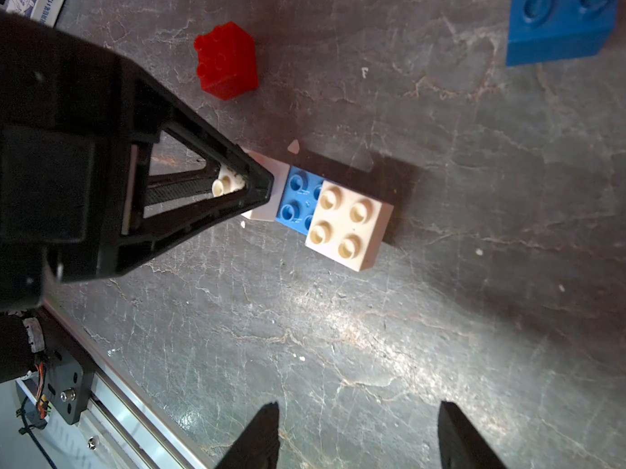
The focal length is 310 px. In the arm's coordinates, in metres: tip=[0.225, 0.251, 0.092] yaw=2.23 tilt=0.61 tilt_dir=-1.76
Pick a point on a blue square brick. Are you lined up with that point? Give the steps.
Blue square brick: pixel (563, 17)
Going straight down, the gripper lands at: (418, 346)
Offset right in the image: about 0.058 m
Offset up in the image: about 0.126 m
Image right, in the arm's axes = (cos(yaw), sin(yaw)) = (cos(2.23), sin(2.23)) = (-0.612, 0.790)
Image up, in the arm's axes = (-sin(yaw), cos(yaw)) = (-0.790, -0.612)
Move = offset right * image right + offset up * image up = 0.058 * (-0.612, 0.790) + 0.126 * (-0.790, -0.612) = (-0.135, -0.031) m
Target = tip + move = (0.225, 0.251) + (-0.135, -0.031) = (0.090, 0.220) m
Length of the move = sqrt((-0.135)^2 + (-0.031)^2) = 0.139 m
Lined up (within 0.02 m)? 0.139 >= 0.02, so no
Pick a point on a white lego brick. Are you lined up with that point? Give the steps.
White lego brick: pixel (348, 225)
Going straight down, the gripper lands at: (418, 346)
Offset right in the image: about -0.023 m
Offset up in the image: about 0.061 m
Image right, in the arm's axes = (cos(yaw), sin(yaw)) = (cos(2.23), sin(2.23)) = (-0.612, 0.790)
Image up, in the arm's axes = (-sin(yaw), cos(yaw)) = (-0.790, -0.612)
Move = offset right * image right + offset up * image up = -0.023 * (-0.612, 0.790) + 0.061 * (-0.790, -0.612) = (-0.034, -0.056) m
Target = tip + move = (0.225, 0.251) + (-0.034, -0.056) = (0.191, 0.195) m
Length of the move = sqrt((-0.034)^2 + (-0.056)^2) = 0.066 m
Lined up (within 0.02 m)? 0.066 >= 0.02, so no
